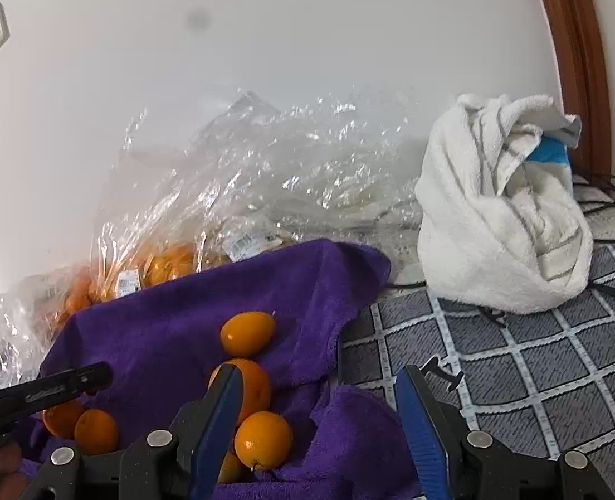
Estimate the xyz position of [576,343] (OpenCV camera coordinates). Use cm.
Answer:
(16.6, 5.3, 15.7)

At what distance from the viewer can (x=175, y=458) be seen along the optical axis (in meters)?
0.067

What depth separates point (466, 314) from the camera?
21.4cm

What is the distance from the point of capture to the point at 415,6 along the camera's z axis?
1.068ft

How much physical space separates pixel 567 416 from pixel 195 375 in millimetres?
254

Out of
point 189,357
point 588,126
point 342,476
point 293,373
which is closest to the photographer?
point 342,476

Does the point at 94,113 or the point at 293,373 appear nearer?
the point at 293,373

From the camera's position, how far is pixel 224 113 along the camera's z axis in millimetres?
395

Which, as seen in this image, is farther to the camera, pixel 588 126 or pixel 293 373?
pixel 588 126

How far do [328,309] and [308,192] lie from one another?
17.8cm

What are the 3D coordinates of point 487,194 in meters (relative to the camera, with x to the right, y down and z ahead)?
(0.118, -0.039, 0.203)

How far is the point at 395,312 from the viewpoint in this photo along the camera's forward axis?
0.770ft

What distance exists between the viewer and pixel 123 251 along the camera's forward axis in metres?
0.420

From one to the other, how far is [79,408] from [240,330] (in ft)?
0.571

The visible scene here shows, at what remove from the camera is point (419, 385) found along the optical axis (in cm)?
9.4

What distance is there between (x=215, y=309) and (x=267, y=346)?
8.3 centimetres

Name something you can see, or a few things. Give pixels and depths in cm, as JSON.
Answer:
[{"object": "grey checked cover", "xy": [564, 368], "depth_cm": 14.9}]

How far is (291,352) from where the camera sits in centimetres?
23.3
